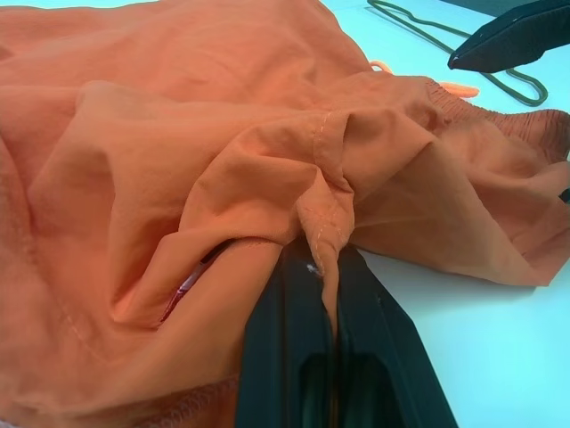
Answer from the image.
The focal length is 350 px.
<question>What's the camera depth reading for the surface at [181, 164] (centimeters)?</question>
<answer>9.5</answer>
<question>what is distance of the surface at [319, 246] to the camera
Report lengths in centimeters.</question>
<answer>7.6</answer>
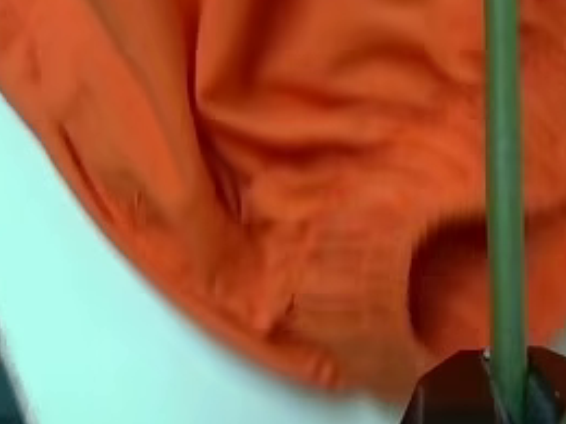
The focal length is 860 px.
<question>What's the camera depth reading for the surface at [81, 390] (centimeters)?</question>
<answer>14.7</answer>
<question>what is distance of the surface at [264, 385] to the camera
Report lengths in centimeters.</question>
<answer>14.2</answer>
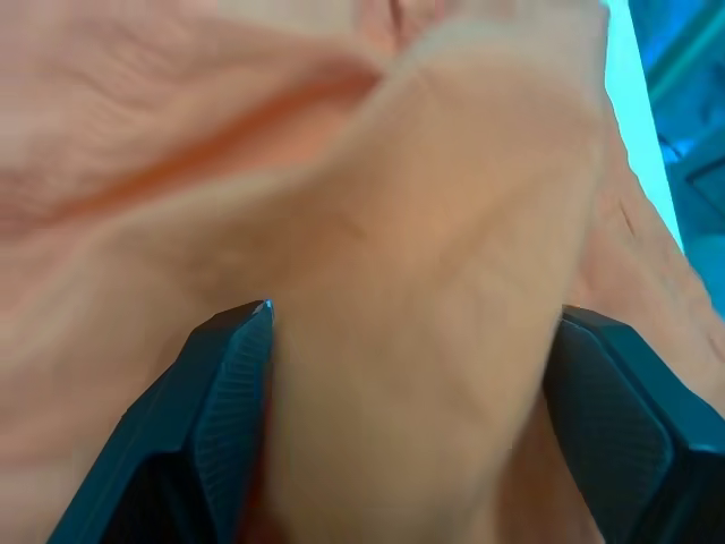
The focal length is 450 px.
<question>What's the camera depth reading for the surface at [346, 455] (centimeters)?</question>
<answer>7.5</answer>
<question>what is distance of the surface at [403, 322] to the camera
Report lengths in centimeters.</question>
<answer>8.1</answer>
